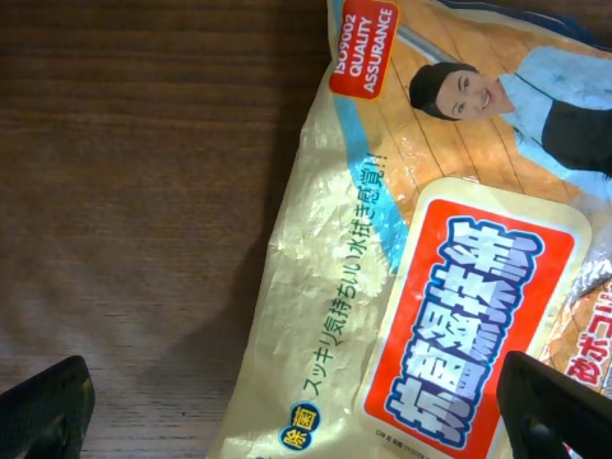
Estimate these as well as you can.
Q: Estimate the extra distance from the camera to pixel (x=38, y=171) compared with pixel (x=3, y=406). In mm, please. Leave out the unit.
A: 96
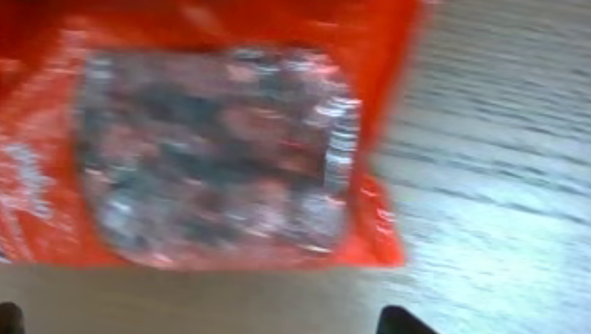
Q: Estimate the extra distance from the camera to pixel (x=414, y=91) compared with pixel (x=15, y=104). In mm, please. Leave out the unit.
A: 53
